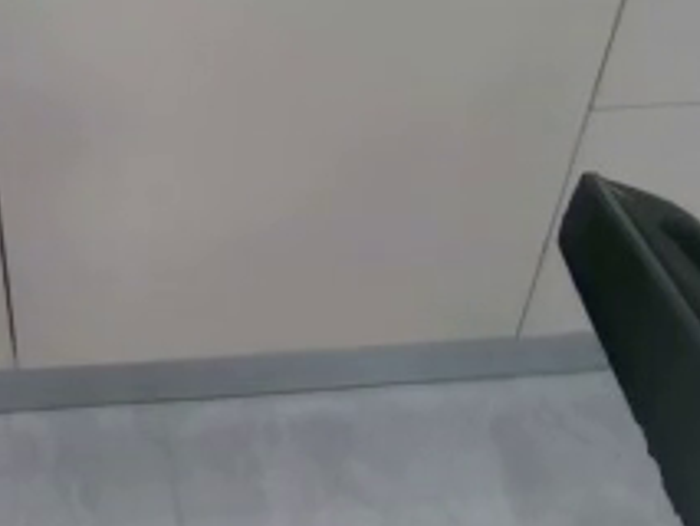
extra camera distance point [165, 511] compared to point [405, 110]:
122 millimetres.
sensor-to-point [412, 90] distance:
745 millimetres.
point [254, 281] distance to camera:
828 millimetres.
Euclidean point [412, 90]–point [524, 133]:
99 millimetres.
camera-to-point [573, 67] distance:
773 millimetres.
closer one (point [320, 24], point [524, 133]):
Point [320, 24].
